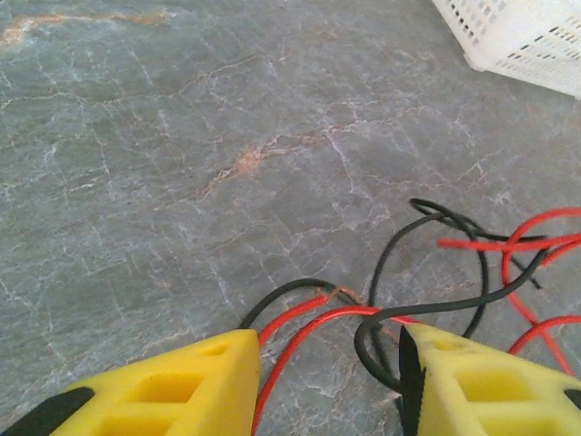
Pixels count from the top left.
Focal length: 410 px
How far are you from the white basket at (x=535, y=22)? Measure from the fingertips. Report lengths in mm. ~366 millimetres.
